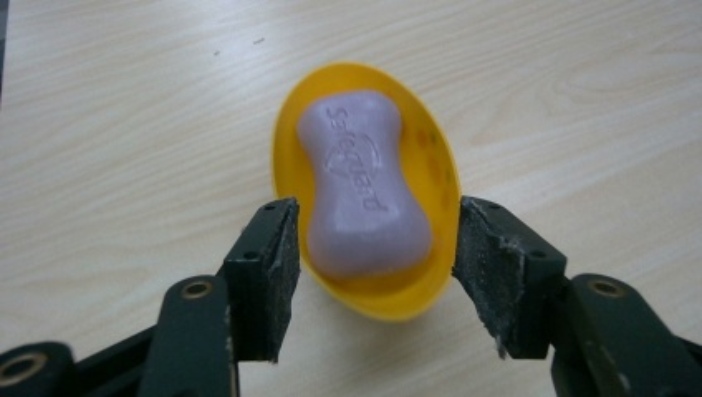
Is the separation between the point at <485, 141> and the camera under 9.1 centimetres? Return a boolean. False
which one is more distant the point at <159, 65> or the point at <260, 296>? The point at <159, 65>.
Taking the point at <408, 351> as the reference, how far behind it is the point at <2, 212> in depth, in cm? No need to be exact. ~4 centimetres.
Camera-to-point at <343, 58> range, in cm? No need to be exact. ~25 centimetres.
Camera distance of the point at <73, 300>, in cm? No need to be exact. ~18 centimetres.
